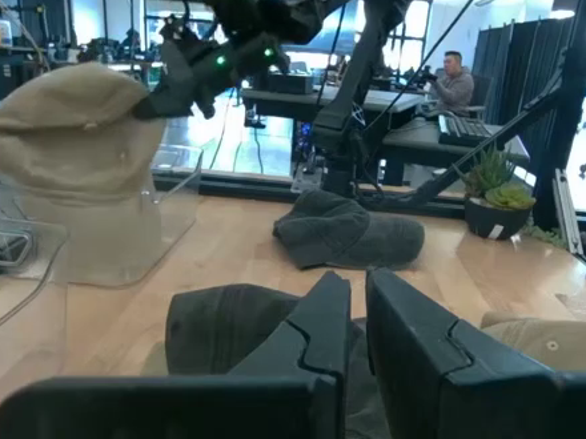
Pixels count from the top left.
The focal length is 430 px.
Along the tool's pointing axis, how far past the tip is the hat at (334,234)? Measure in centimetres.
Roughly 40.1 centimetres.
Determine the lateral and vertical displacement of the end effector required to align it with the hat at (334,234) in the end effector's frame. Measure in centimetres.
1.5 centimetres to the right, 16.6 centimetres down.
